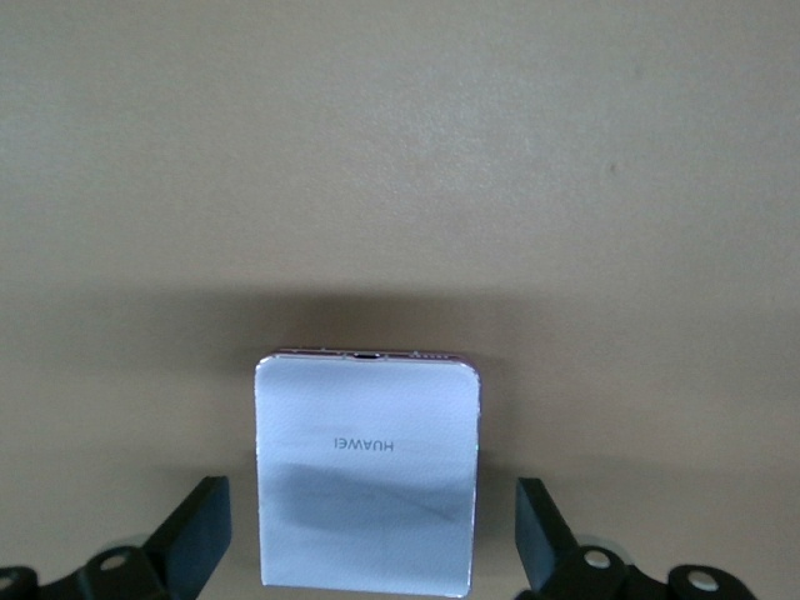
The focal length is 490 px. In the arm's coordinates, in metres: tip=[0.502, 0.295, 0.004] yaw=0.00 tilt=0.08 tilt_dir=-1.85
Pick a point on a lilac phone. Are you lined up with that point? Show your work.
Lilac phone: at (368, 469)
Going straight down, the gripper lands at: (373, 488)
Gap right in the image ≈ -0.001 m
Gap up in the image ≈ 0.010 m
Image right, in the arm's axes = (cos(yaw), sin(yaw)) = (cos(0.00), sin(0.00)) = (1.000, 0.000)
Image up, in the arm's axes = (-sin(yaw), cos(yaw)) = (0.000, 1.000)
Move = gap right * image right + gap up * image up = -0.001 * (1.000, 0.000) + 0.010 * (0.000, 1.000) = (-0.001, 0.010) m
New position = tip + move = (0.502, 0.295) + (-0.001, 0.010) = (0.501, 0.305) m
Distance to move = sqrt((-0.001)^2 + 0.010^2) = 0.010 m
Lined up (within 0.02 m)? 0.010 < 0.02, so yes
